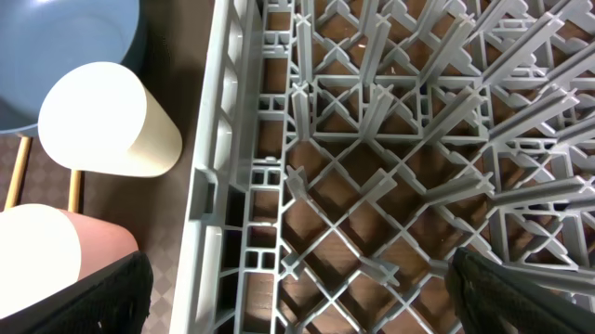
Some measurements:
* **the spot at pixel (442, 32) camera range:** 285 mm
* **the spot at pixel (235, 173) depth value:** 216 mm
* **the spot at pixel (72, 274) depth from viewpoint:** 178 mm
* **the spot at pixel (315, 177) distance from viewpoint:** 251 mm
